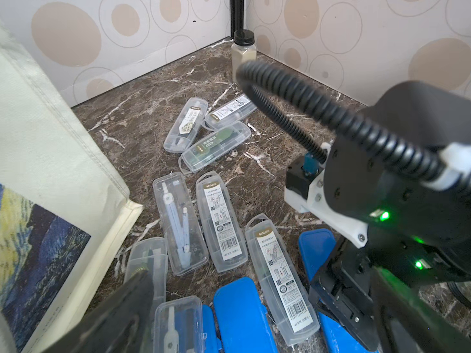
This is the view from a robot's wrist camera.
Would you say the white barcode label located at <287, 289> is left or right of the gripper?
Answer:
right
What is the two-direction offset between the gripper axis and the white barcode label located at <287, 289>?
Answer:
3.1 centimeters to the right and 15.0 centimeters down
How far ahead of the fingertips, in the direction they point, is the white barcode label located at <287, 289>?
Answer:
~9.7 centimeters
